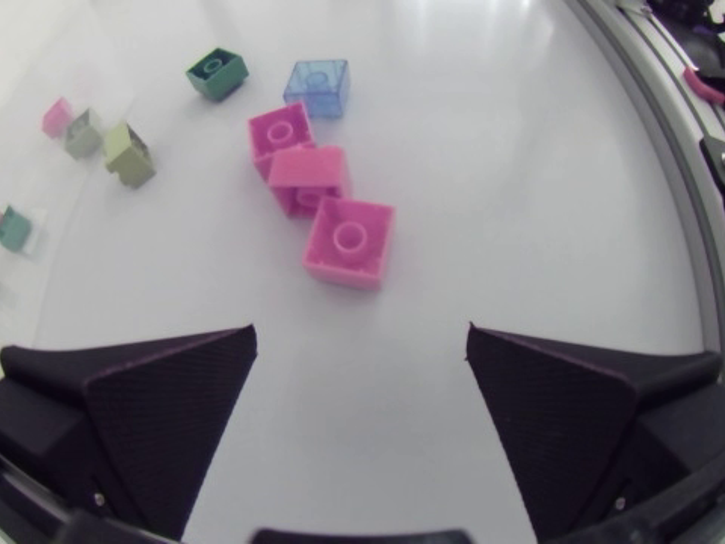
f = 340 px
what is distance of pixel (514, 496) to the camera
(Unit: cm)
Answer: 11.6 cm
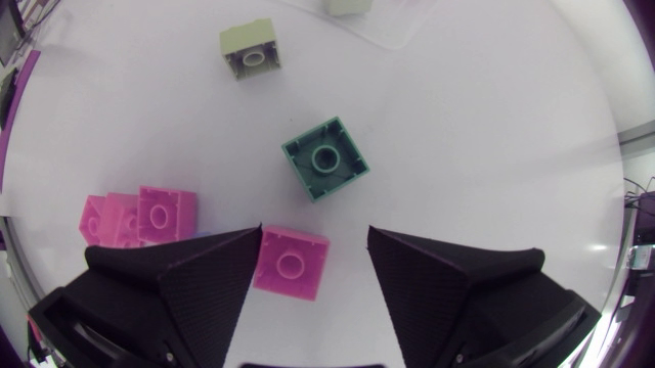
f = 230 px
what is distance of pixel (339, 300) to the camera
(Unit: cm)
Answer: 12.0 cm
